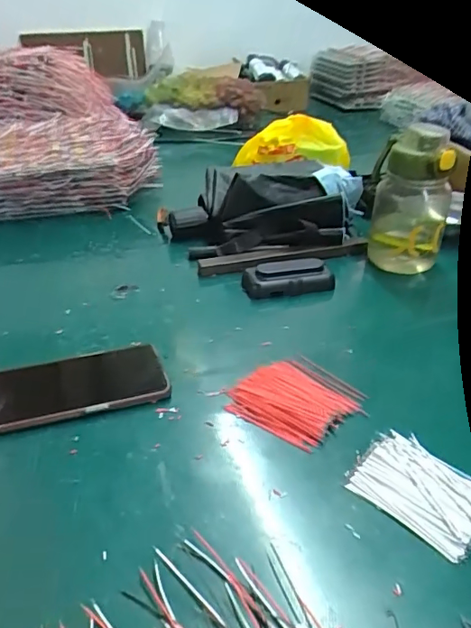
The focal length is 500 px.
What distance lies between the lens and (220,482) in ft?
1.186

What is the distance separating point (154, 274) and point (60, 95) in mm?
629

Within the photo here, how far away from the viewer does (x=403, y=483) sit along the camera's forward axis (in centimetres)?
35.1

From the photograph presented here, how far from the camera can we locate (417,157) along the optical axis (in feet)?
1.821

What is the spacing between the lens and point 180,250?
68.2 centimetres

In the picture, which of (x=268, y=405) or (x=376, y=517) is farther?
(x=268, y=405)

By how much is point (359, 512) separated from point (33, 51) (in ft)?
3.480

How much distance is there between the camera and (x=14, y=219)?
2.507 ft

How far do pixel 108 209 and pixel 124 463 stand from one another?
51.5 centimetres

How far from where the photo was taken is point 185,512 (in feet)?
1.110

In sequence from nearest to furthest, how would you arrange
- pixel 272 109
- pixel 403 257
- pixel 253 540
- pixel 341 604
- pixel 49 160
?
pixel 341 604 < pixel 253 540 < pixel 403 257 < pixel 49 160 < pixel 272 109

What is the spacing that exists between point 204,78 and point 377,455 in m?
1.035

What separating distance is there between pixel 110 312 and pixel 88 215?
29.0 centimetres

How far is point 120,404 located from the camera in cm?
41.8

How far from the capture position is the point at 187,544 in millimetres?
319

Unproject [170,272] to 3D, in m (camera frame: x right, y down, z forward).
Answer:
(-0.082, -0.051, 0.628)

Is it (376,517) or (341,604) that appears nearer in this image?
(341,604)

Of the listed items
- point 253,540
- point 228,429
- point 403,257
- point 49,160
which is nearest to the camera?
point 253,540

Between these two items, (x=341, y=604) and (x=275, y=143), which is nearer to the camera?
(x=341, y=604)

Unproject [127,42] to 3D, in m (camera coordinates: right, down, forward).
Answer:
(-0.265, -0.666, 1.231)

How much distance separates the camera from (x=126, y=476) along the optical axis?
14.35 inches

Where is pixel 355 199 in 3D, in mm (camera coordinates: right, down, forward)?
(172, -163, 714)

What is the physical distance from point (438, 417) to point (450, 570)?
1.290 ft
